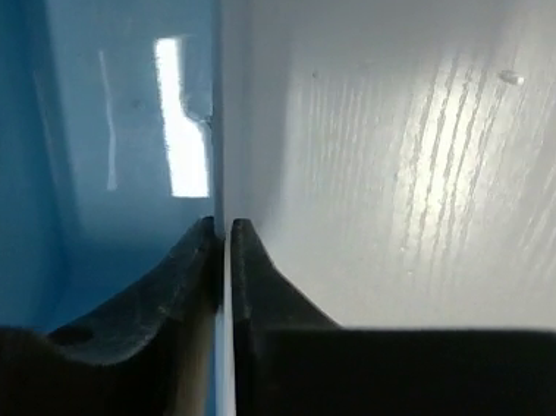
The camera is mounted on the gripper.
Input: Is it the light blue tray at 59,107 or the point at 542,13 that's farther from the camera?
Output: The light blue tray at 59,107
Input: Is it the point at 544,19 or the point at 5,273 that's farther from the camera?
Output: The point at 5,273
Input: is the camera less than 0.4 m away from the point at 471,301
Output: Yes
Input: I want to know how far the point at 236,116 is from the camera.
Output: 0.196 m
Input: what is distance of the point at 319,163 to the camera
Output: 0.199 m
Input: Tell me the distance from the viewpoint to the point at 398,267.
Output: 0.214 m
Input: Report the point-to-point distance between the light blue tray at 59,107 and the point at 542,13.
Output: 0.151 m
